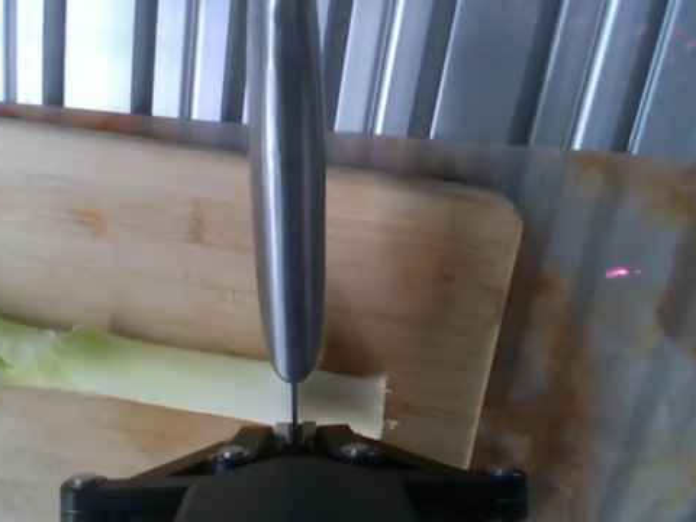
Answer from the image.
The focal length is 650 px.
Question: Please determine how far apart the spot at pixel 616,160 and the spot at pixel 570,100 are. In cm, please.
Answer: 3.1 cm.

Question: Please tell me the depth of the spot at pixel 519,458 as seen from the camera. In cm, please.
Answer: 31.8 cm.

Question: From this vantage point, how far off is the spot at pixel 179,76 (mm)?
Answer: 277 mm.

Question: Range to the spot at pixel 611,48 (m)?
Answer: 0.262 m.

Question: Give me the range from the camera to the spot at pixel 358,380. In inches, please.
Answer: 11.3 in.

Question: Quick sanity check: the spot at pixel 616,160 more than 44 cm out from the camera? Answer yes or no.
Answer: No.

